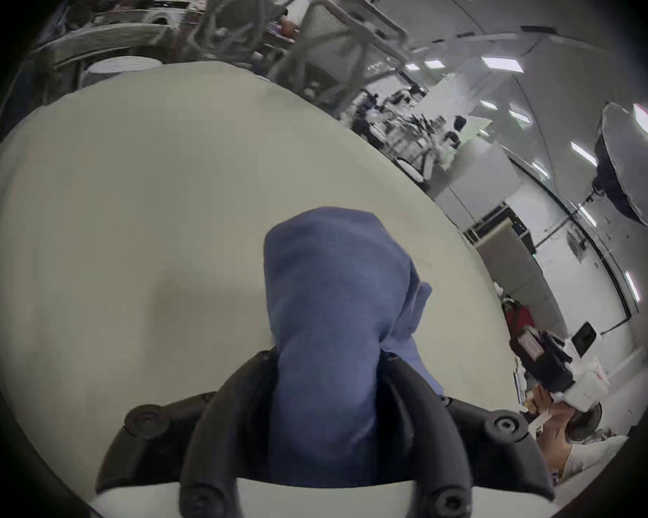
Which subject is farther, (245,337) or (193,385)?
(245,337)

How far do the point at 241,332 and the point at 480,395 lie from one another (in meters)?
0.447

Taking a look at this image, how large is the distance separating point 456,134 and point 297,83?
2671 mm

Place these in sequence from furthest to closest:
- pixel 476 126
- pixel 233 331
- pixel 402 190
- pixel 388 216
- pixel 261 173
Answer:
pixel 476 126 → pixel 402 190 → pixel 388 216 → pixel 261 173 → pixel 233 331

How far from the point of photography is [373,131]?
9.985 feet

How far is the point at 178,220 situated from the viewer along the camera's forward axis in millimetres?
144

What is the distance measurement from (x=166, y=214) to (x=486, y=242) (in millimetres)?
1764

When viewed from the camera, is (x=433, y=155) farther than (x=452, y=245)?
Yes

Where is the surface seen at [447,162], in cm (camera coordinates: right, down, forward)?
(222.5, -174.9, 300.1)

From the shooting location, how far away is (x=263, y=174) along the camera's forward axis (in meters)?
0.244

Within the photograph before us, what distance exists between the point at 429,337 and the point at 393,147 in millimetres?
3997

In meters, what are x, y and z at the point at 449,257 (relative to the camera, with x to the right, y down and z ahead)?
(0.400, -0.005, 0.576)

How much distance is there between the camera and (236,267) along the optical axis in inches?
6.14

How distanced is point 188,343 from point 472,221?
13.646 feet

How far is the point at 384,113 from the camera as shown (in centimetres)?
290.3

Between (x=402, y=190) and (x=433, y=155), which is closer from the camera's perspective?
(x=402, y=190)

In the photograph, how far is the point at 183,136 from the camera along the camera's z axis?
198 millimetres

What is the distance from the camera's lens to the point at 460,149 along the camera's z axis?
2903mm

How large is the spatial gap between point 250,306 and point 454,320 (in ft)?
1.245

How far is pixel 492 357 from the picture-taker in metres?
0.407

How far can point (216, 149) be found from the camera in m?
0.220

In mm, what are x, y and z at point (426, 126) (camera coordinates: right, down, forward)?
(1395, -1818, 2203)

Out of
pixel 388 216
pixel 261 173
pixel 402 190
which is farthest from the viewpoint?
pixel 402 190
